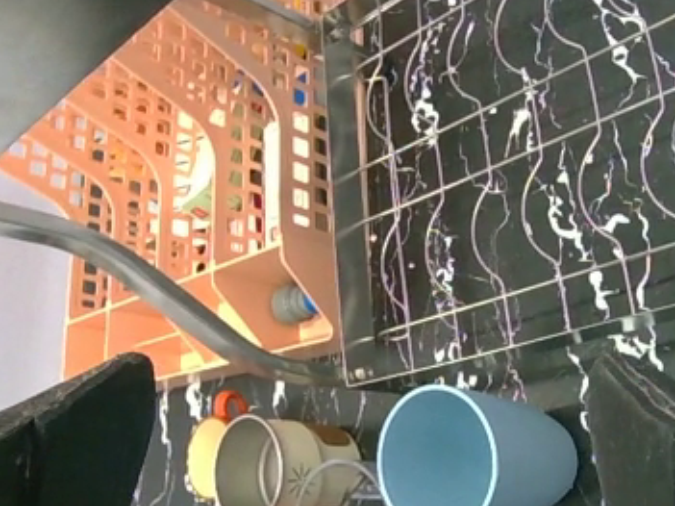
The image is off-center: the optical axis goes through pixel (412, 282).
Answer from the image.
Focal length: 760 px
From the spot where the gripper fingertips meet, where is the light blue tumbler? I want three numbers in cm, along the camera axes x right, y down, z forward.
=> 4.4, 9.0, 30.0
